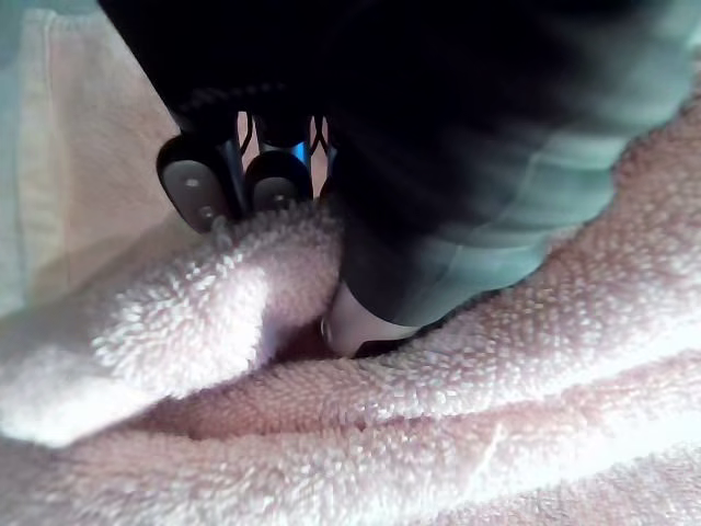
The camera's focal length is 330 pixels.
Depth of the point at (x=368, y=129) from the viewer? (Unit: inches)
around 2.4 inches

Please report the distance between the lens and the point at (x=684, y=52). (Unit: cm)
around 4.4 centimeters

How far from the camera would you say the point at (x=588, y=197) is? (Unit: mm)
around 64 millimeters

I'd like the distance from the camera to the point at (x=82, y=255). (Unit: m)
around 0.170 meters

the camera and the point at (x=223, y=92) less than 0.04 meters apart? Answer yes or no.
no

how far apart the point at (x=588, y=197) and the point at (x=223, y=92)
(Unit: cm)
around 7.8 centimeters

